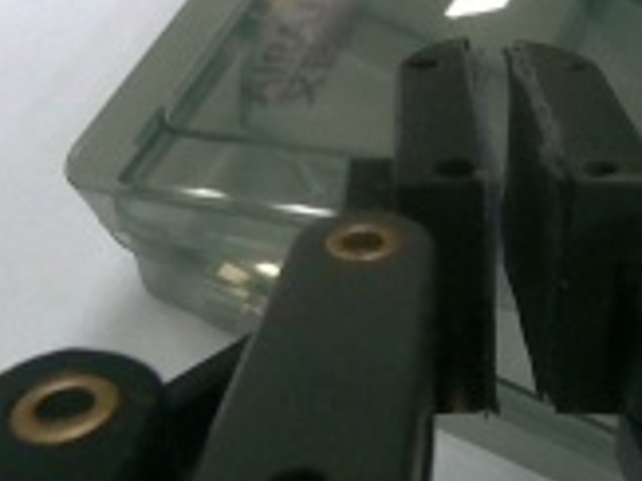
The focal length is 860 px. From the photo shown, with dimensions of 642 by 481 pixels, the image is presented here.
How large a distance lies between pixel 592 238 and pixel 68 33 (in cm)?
16.7

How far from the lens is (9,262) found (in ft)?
0.623

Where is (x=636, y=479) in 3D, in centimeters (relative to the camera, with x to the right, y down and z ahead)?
(3.2, 2.4, 8.4)

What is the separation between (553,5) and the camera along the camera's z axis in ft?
0.758

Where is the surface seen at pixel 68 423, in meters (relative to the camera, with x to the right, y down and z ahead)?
(-0.018, 0.013, 0.067)

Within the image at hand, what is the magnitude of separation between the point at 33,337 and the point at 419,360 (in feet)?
0.438

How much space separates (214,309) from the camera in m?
0.182

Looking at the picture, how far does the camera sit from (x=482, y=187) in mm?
87

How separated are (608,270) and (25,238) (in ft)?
0.462

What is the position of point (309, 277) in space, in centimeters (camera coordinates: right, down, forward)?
(-0.1, 0.3, 7.7)

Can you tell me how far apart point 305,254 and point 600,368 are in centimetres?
3.5

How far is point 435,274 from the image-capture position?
78 mm

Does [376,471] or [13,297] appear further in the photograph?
[13,297]

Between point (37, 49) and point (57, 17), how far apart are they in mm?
11

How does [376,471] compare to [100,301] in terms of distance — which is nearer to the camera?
[376,471]

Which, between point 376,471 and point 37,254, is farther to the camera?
point 37,254

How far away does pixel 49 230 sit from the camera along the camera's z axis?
193mm

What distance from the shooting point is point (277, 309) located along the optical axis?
73mm

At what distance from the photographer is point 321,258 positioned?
0.080 m

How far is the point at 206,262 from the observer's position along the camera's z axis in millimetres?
169
